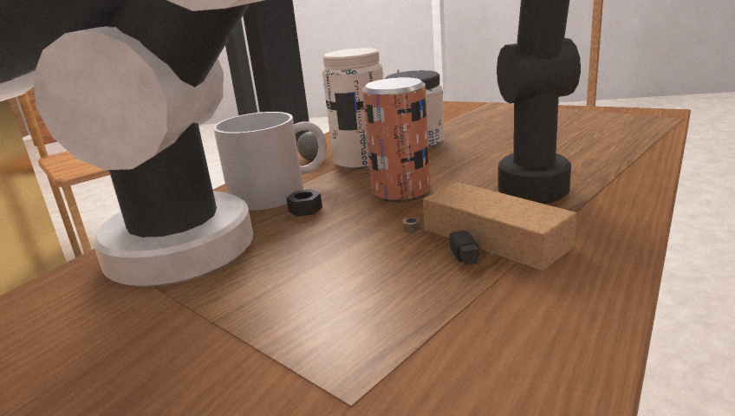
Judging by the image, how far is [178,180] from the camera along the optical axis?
46.8 cm

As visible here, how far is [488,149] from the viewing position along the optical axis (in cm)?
72.3

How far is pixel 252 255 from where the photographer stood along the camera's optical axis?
0.51m

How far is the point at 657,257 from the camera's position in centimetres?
43.9

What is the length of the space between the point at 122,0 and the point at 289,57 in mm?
1825

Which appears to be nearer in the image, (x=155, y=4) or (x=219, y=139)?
(x=155, y=4)

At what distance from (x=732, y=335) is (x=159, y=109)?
5.534ft

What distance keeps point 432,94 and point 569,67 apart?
0.24m

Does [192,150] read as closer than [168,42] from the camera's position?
No

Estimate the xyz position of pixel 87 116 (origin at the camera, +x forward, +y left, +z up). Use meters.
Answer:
(0.420, 0.216, 0.070)

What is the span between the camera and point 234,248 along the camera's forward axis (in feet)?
1.61

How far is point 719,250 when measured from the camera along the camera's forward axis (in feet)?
6.42

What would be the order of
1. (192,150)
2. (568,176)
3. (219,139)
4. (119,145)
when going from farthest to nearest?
(219,139) > (568,176) > (192,150) > (119,145)

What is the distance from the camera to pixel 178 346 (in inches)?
15.33

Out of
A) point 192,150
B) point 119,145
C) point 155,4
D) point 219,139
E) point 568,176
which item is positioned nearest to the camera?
point 155,4

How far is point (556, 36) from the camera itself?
492 millimetres

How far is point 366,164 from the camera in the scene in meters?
0.69

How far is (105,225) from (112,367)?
181mm

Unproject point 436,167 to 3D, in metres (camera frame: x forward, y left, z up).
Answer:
(0.677, -0.085, 0.050)

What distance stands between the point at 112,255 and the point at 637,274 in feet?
1.40

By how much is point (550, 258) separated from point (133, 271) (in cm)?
34.5

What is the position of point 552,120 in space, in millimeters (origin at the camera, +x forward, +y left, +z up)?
(532, -180, 85)

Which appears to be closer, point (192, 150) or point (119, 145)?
point (119, 145)
